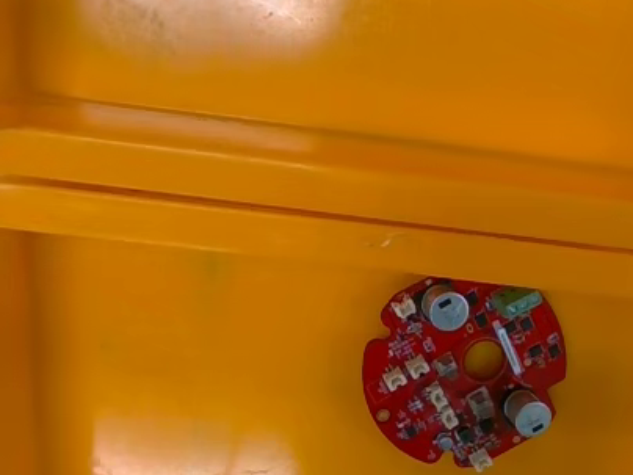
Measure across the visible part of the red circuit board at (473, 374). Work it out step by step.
Actual size ≈ 8.7 cm
Edge pixels: (363, 359), (551, 386)
Size in pixels = √((551 - 363)² + (386 - 359)²) = 190 px
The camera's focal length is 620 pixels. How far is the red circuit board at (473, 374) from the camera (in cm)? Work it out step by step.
Depth = focal length × actual size / size in pixels = 620 × 8.7 / 190 = 28.4 cm
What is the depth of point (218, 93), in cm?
24.3
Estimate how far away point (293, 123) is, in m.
0.247
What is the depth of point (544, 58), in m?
0.240
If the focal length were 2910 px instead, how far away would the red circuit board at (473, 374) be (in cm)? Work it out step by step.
Depth = focal length × actual size / size in pixels = 2910 × 8.7 / 190 = 133.2 cm
